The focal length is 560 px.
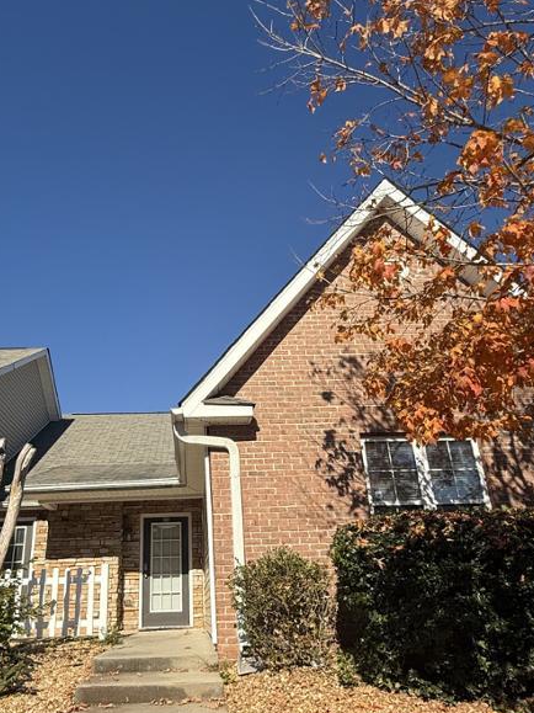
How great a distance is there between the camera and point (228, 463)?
339 inches

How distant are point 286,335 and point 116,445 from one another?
7507mm

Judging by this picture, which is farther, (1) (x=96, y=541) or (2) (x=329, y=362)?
(1) (x=96, y=541)

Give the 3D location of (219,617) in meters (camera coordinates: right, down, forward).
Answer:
(-0.70, 3.78, 7.63)

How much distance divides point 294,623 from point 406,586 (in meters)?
1.86

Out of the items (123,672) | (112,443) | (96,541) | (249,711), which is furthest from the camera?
(112,443)

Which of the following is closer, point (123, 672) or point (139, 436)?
point (123, 672)

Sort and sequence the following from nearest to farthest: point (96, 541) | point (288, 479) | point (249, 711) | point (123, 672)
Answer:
1. point (249, 711)
2. point (123, 672)
3. point (288, 479)
4. point (96, 541)

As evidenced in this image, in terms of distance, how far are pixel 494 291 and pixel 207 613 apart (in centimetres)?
772

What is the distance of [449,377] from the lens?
684 centimetres

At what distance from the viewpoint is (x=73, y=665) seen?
24.4ft

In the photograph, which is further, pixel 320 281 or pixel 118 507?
pixel 118 507

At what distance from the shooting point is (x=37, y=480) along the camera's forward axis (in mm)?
11799

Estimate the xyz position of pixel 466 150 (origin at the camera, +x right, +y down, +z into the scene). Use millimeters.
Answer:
(1837, -1882, 5649)

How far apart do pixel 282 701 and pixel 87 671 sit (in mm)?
2910

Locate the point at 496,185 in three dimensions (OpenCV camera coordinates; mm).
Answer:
(2247, -1655, 5996)

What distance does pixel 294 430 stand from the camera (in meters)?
8.98

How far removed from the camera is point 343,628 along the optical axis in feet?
24.9

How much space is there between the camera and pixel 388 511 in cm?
869

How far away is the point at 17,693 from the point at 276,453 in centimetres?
482

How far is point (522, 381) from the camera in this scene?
6278mm

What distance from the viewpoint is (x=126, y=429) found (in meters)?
16.4

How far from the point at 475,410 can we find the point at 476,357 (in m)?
0.87
